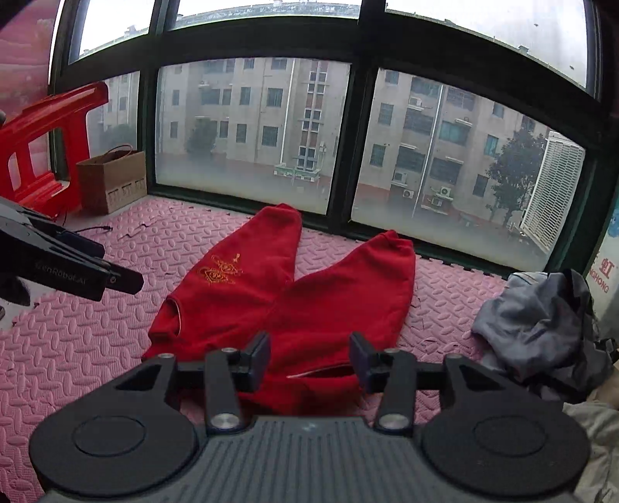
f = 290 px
Prompt: Check which of pixel (515, 280) and pixel (421, 140) is farther from the camera. Return JSON.
Response: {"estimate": "pixel (421, 140)"}

Prompt: Is it pixel (105, 314) or pixel (447, 171) that's farther from the camera? Return JSON.
Response: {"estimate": "pixel (447, 171)"}

Prompt: How much distance separates the camera from pixel (540, 380)? Answer in inches. Return JSON.
Response: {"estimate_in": 10.4}

